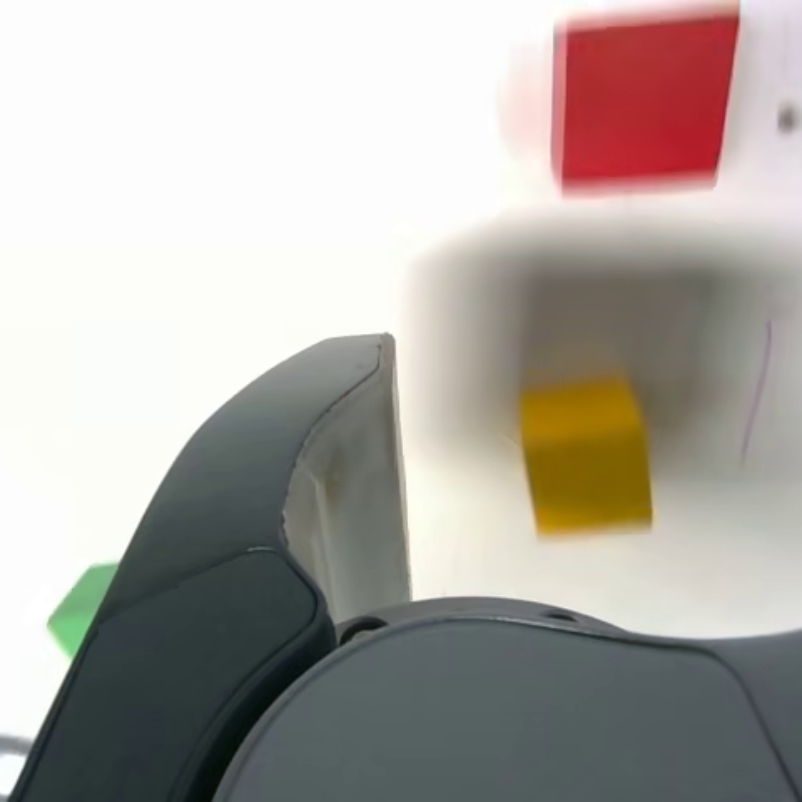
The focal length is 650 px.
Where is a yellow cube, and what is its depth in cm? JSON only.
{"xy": [583, 453], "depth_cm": 21.9}
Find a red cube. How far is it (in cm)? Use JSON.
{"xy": [642, 101], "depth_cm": 16.6}
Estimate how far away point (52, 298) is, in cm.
26.2
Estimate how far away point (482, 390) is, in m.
0.255
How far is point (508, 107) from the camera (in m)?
0.206
